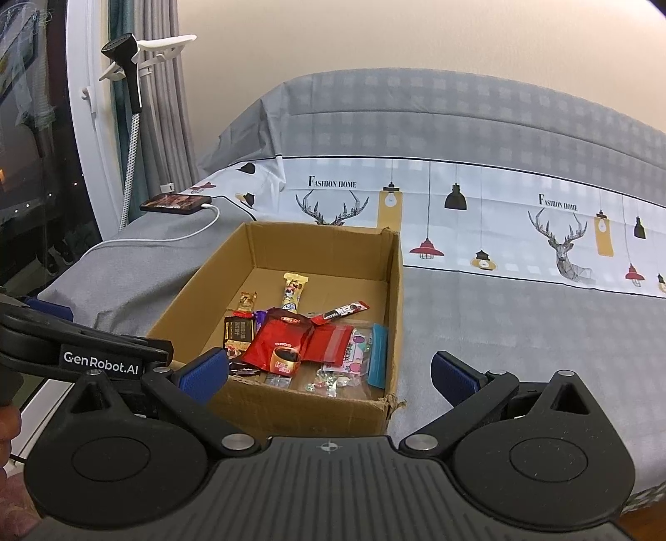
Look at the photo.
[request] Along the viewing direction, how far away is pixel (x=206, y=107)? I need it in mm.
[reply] Around 998 mm.
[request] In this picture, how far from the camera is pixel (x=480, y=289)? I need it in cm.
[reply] Pixel (x=480, y=289) sits about 57.9 cm away.
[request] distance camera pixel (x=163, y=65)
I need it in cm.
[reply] Somewhere near 80.9 cm.
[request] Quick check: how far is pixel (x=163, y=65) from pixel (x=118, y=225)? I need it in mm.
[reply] Best guess: 664 mm.
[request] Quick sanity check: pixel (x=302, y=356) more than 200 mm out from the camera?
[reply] yep
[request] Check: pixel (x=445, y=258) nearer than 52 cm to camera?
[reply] nope
